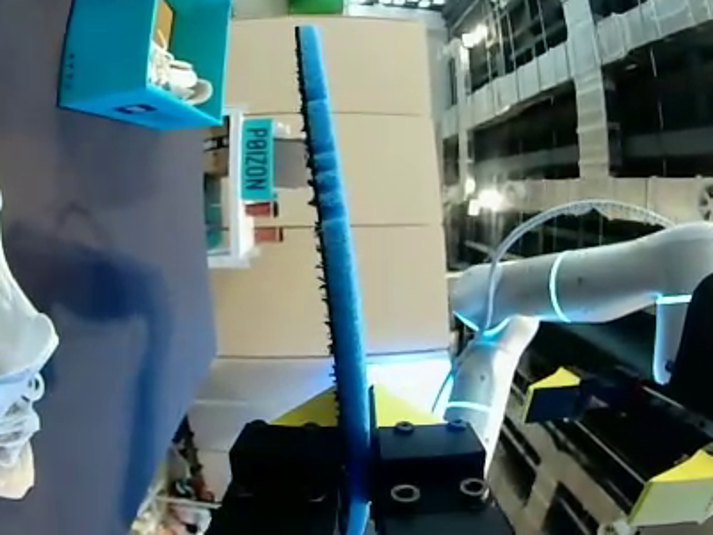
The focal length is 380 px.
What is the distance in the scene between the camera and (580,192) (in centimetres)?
463.4

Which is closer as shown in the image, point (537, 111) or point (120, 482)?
point (120, 482)

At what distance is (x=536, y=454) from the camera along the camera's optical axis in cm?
536.6

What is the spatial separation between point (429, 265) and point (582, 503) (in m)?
5.172

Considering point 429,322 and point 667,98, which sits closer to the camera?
point 429,322

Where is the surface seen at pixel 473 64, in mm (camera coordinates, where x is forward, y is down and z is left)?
(6888, -4281, -2506)

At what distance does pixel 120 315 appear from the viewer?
533 millimetres

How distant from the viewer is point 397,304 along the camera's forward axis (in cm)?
236.6

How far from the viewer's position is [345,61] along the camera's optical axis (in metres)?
2.324

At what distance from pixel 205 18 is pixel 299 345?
1.957m

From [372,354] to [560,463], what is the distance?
488.3 centimetres

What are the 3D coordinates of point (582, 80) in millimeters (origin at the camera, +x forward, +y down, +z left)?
(4180, -2616, -3244)

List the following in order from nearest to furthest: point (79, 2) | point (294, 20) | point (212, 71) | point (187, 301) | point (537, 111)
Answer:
point (79, 2) < point (212, 71) < point (187, 301) < point (294, 20) < point (537, 111)

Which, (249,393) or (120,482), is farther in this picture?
(249,393)

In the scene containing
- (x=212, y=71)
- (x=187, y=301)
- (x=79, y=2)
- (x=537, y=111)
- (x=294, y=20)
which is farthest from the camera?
(x=537, y=111)

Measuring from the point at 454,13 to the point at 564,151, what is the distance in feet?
14.343

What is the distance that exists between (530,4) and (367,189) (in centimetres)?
566.2

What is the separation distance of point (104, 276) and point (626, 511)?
620.4 cm

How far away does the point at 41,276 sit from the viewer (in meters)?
0.332

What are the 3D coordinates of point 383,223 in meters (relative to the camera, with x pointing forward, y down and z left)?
(2.372, -0.281, -0.169)

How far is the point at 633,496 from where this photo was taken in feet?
11.129

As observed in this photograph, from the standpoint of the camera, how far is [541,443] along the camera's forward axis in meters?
5.293

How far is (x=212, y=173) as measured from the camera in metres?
1.770
